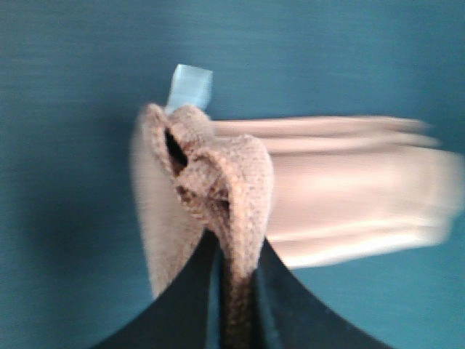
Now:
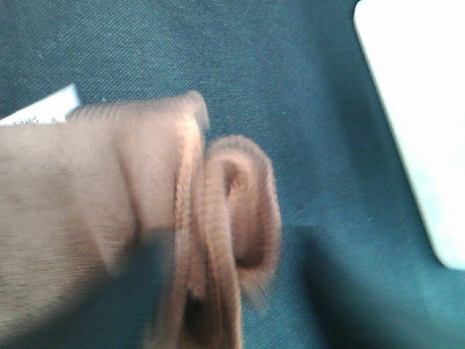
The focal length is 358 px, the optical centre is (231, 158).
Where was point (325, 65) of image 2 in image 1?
out of view
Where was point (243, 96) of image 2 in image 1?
[423, 66]
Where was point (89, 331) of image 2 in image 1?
on the gripper
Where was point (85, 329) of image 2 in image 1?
on the gripper
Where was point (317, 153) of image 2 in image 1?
out of view
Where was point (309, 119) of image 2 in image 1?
out of view
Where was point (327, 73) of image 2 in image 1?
out of view
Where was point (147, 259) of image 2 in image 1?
moved
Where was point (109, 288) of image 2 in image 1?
on the gripper
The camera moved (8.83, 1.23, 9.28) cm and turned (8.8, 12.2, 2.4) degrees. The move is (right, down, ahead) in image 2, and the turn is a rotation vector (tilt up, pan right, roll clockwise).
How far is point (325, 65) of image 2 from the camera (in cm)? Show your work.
Same point in image 1: out of view, so can't triangulate
Depth by eye ≈ 33.8 cm
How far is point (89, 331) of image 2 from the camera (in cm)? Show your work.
Same point in image 1: it moves with the camera, so can't triangulate
Depth by eye ≈ 7.8 cm
